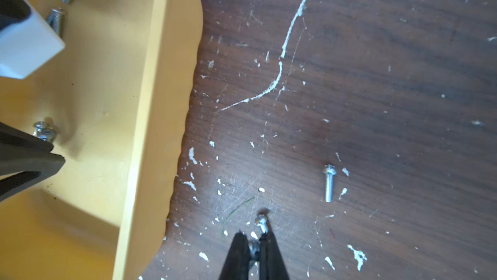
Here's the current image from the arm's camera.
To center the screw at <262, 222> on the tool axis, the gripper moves 9 millimetres right and 42 millimetres down.
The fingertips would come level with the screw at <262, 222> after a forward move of 50 millimetres.
